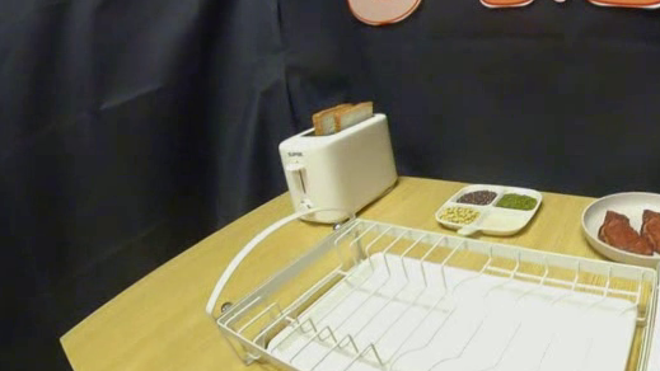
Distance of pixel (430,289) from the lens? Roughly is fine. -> 45 centimetres
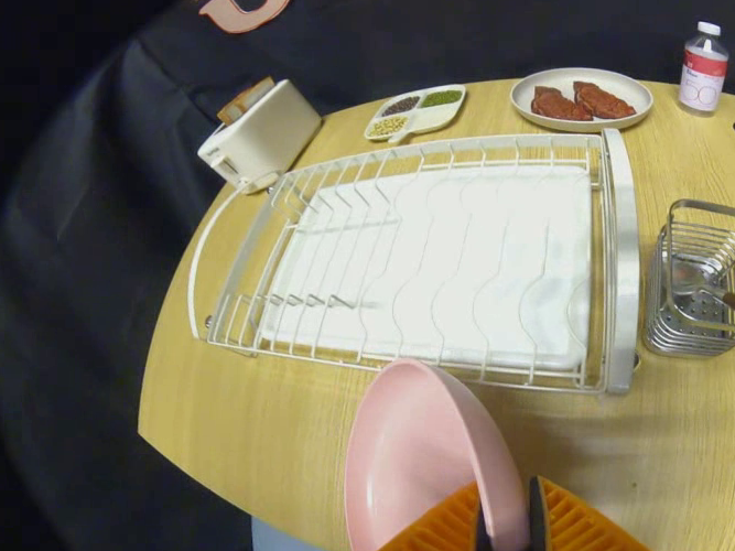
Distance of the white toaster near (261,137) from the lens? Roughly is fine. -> 54 centimetres
